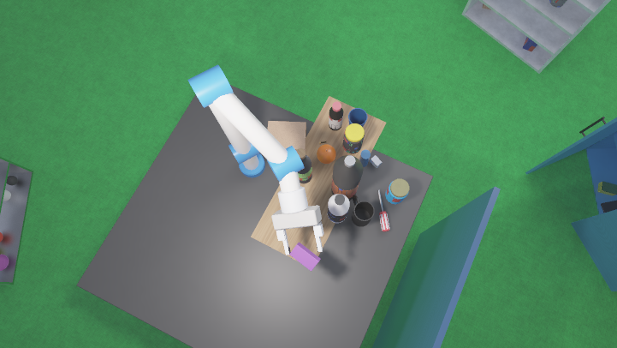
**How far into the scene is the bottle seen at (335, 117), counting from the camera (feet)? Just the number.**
4.5

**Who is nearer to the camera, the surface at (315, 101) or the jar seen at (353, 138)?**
jar seen at (353, 138)

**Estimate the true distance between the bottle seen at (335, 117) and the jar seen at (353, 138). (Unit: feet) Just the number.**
0.3

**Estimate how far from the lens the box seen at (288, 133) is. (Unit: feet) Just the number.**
4.7

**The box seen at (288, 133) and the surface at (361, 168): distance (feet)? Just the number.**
1.2

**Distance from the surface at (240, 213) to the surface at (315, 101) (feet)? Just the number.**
4.2

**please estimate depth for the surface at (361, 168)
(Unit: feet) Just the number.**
3.8

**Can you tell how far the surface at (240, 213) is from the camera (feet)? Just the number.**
4.6

